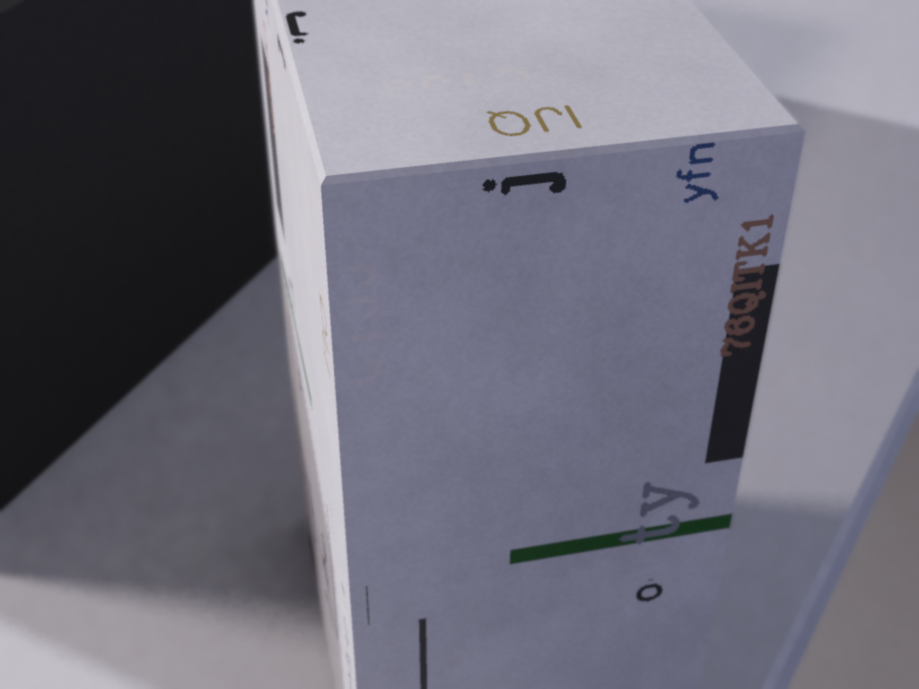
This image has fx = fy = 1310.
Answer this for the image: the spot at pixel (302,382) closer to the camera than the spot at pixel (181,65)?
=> yes
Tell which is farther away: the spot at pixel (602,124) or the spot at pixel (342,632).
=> spot at pixel (342,632)
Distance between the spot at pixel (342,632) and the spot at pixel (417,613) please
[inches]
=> 1.2
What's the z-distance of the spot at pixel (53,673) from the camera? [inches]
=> 11.6
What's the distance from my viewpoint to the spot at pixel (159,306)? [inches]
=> 14.6
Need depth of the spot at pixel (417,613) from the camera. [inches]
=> 8.4
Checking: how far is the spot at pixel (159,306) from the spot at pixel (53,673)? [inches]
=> 4.5
